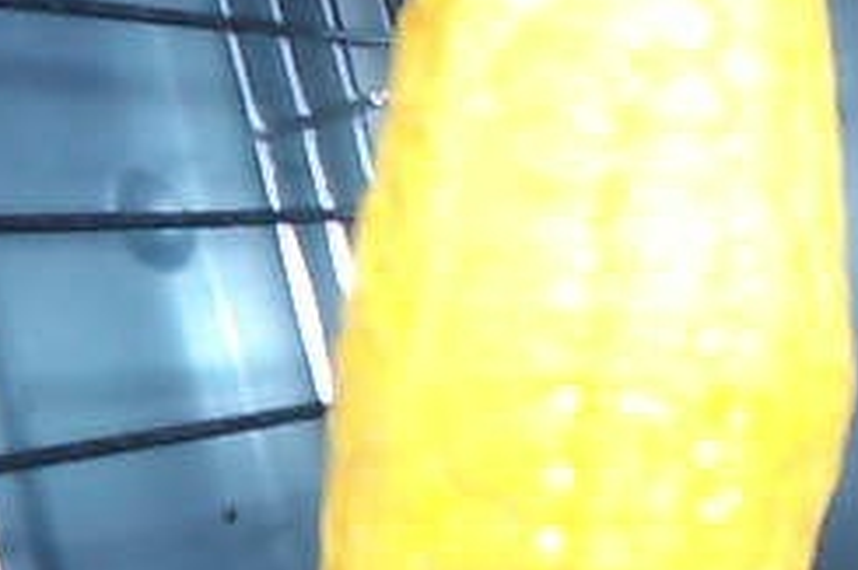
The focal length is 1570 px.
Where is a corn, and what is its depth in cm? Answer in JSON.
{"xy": [590, 480], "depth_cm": 9.6}
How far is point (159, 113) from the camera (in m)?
0.271
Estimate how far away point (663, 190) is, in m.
0.097
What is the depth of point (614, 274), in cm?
9.6
